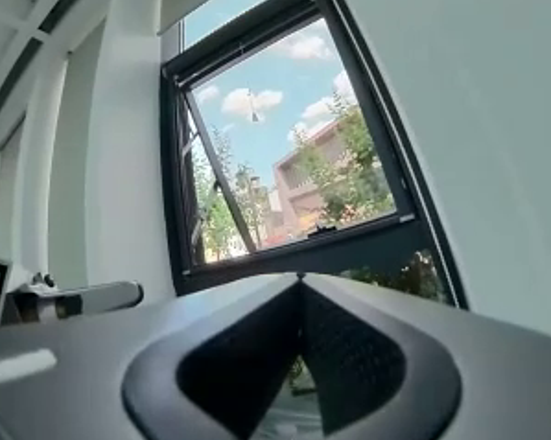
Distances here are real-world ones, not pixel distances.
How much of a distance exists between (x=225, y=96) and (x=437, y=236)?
0.858 metres

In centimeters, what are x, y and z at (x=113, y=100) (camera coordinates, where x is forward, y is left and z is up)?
(76.8, 52.1, 34.7)

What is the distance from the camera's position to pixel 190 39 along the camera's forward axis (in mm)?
920

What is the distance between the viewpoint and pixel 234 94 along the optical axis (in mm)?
960

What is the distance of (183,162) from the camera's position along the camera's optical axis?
95.0cm

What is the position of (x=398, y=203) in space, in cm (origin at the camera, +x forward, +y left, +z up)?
(58.4, -27.1, 2.9)

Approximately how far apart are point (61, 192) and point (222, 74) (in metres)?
0.934

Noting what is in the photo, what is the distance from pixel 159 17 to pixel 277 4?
60.1 centimetres

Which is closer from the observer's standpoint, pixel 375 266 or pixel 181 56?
pixel 375 266

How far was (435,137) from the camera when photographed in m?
0.323

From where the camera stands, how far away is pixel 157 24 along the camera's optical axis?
96.4 centimetres

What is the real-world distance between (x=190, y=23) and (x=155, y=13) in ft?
0.679

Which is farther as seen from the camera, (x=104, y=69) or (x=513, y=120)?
(x=104, y=69)

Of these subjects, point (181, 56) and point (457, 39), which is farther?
point (181, 56)

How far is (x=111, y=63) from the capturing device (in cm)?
76.9

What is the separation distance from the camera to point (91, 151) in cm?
71.6

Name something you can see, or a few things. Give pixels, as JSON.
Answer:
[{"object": "bldg", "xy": [323, 159]}]

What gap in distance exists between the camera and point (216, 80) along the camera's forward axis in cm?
100.0
